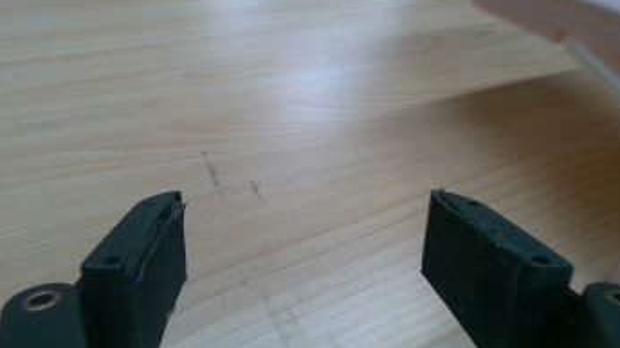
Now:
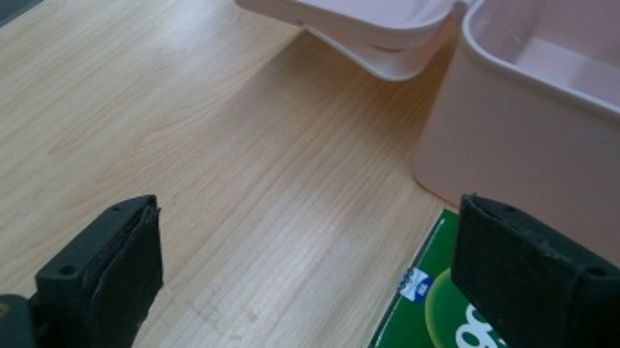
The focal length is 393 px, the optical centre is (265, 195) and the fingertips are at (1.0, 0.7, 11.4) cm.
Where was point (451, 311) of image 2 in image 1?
out of view
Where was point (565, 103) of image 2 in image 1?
out of view
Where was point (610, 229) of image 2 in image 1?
out of view
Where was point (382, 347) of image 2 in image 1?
out of view
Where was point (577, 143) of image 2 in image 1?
out of view
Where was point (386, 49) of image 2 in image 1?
out of view
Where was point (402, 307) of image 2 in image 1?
out of view
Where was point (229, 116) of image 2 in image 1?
[387, 126]
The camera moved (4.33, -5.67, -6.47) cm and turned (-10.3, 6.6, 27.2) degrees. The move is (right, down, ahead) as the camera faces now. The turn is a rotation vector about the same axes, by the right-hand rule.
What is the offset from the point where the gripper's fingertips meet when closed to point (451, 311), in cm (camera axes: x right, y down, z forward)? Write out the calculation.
Match in image 1: out of view, so can't triangulate
Depth by eye ~ 17.4 cm
Right of the camera = (x - centre x) * depth / focal length = (451 - 265) * 17.4 / 393 = 8.2 cm
Down from the camera = (y - centre y) * depth / focal length = (311 - 195) * 17.4 / 393 = 5.1 cm
Offset = (right, down, depth) - fingertips = (8.2, 5.1, 17.4) - (1.0, 0.7, 11.4) = (7.2, 4.4, 6.0) cm
Would closing now pinch that exact spot? no
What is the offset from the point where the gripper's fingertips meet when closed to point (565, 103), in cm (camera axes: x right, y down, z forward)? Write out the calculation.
Match in image 1: out of view, so can't triangulate
Depth by eye ~ 18.0 cm
Right of the camera ~ 13.9 cm
Down from the camera ~ -4.2 cm
Offset = (right, down, depth) - fingertips = (13.9, -4.2, 18.0) - (1.0, 0.7, 11.4) = (12.9, -4.9, 6.6) cm
Would closing now pinch that exact spot? no
